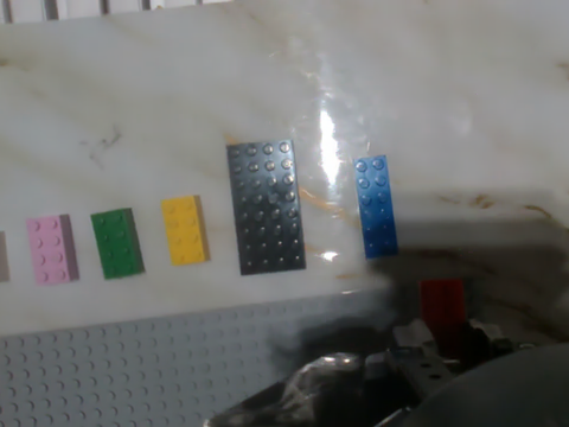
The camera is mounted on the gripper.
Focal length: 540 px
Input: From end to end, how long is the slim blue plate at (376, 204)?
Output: 48 millimeters.
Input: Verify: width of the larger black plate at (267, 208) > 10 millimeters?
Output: Yes.
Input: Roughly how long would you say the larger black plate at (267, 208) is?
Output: 63 millimeters.
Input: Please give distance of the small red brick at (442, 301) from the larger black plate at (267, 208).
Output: 99 millimeters.
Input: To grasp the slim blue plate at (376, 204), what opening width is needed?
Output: 16 millimeters.
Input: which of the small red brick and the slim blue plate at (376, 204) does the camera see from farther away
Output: The slim blue plate.
